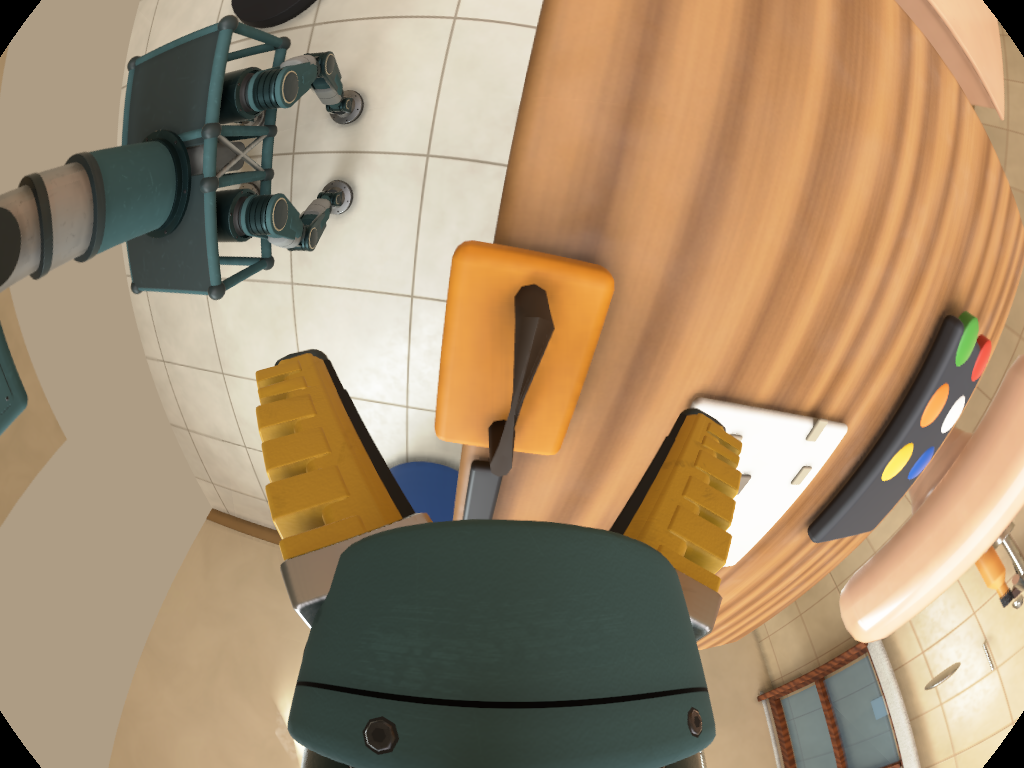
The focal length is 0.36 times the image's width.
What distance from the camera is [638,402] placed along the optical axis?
17.3cm

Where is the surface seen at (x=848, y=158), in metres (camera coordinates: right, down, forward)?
(0.161, -0.108, 0.097)

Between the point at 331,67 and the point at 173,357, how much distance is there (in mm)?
1348

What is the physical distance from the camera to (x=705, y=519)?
75mm

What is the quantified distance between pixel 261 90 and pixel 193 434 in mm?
1698

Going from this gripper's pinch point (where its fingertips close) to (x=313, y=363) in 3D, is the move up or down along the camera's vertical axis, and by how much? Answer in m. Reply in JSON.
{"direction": "up", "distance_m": 0.017}

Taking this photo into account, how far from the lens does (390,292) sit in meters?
0.997

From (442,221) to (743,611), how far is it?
3.439 ft

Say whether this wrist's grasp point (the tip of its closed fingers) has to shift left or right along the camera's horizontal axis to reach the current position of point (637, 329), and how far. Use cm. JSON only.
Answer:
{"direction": "right", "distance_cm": 5.6}

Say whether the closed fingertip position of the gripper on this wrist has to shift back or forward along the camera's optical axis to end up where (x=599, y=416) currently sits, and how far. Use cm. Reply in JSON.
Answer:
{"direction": "forward", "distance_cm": 5.9}

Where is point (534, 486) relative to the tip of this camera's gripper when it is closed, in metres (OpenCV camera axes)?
(0.015, 0.048, 0.087)

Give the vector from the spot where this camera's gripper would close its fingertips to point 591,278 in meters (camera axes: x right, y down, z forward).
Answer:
(0.030, -0.048, 0.004)

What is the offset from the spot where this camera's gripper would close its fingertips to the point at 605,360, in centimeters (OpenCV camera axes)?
(4.4, -2.2, 4.2)

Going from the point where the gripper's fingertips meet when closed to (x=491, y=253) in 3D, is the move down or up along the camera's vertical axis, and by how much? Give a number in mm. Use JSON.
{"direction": "up", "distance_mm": 55}

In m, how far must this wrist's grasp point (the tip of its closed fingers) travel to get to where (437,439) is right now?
1.227

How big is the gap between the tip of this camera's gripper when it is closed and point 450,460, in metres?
1.293

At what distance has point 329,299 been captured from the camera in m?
1.000

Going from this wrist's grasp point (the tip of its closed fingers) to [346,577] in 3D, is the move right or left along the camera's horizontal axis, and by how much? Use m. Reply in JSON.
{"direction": "left", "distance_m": 0.021}

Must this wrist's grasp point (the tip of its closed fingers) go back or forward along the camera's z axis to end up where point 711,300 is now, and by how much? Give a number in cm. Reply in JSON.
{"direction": "forward", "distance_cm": 2.5}

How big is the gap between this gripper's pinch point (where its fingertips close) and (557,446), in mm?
55
